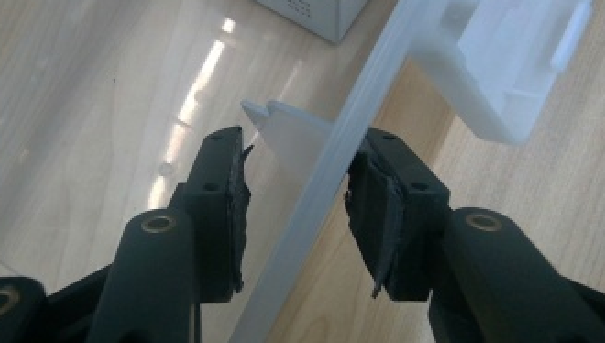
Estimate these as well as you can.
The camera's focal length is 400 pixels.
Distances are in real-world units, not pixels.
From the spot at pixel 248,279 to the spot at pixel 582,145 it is 138 mm.
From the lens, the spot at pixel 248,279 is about 160 mm away.
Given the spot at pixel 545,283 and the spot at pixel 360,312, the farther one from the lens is the spot at pixel 360,312.
